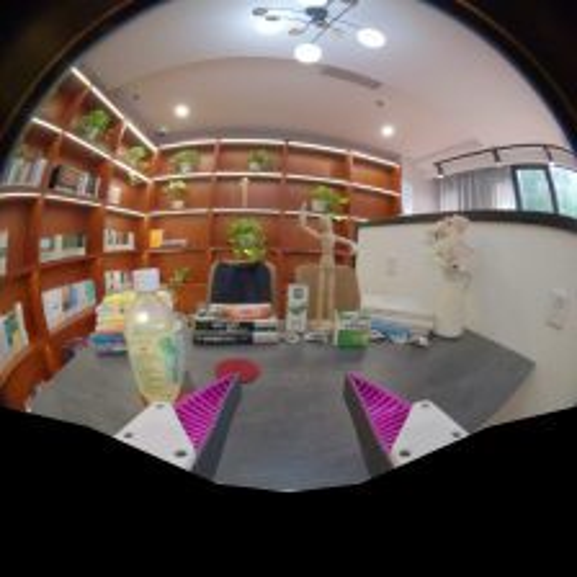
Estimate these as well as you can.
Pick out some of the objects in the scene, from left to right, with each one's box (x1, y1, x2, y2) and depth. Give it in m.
- plastic bottle: [124, 268, 188, 404]; 0.194 m
- green potted plant: [162, 180, 188, 209]; 2.106 m
- green potted plant: [170, 149, 201, 173]; 2.063 m
- green potted plant: [170, 268, 191, 301]; 2.362 m
- book: [193, 332, 278, 345]; 0.518 m
- chair: [206, 260, 278, 312]; 1.157 m
- red round coaster: [214, 358, 260, 384]; 0.413 m
- green potted plant: [229, 219, 265, 260]; 2.338 m
- green potted plant: [247, 149, 273, 173]; 2.250 m
- green and white box: [286, 283, 309, 332]; 0.608 m
- chair: [296, 265, 361, 319]; 1.288 m
- wooden mannequin figure: [299, 203, 358, 335]; 0.642 m
- green potted plant: [312, 185, 348, 214]; 2.379 m
- green and white box: [332, 312, 371, 348]; 0.528 m
- white flower vase: [433, 270, 469, 337]; 0.544 m

